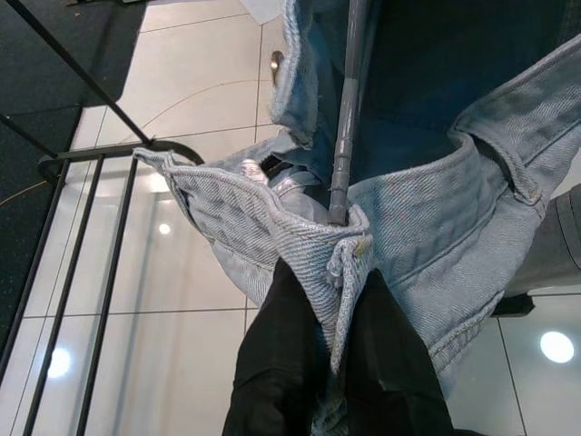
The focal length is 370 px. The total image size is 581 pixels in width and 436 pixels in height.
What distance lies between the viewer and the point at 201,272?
35.30 inches

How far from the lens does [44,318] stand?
3.007 feet

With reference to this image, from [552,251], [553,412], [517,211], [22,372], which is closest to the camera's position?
[517,211]

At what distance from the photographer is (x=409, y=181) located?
108mm

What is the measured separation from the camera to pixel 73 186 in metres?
1.074

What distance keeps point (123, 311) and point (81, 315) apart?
0.372ft

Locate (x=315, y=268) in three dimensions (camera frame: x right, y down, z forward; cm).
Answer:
(0.4, 1.0, 6.8)

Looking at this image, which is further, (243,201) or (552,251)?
(552,251)

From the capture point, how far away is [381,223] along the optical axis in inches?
4.29

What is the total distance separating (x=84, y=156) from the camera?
0.962 m

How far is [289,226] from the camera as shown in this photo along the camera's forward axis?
0.231 feet

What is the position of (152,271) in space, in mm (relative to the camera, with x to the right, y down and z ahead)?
(-356, 140, 922)

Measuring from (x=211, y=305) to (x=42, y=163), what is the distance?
61.6 cm

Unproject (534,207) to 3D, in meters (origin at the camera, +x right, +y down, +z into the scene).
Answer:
(0.123, -0.004, 0.186)

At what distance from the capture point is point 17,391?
2.775 feet

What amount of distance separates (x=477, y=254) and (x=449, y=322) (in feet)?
0.110

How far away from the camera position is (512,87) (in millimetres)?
146

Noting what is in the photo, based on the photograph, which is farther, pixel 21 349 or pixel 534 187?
pixel 21 349

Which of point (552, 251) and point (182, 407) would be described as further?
point (182, 407)

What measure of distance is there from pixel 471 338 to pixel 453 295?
0.050 feet

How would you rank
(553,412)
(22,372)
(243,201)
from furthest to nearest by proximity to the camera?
(22,372), (553,412), (243,201)

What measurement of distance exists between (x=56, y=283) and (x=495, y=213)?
3.519ft

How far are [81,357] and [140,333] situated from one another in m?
0.153
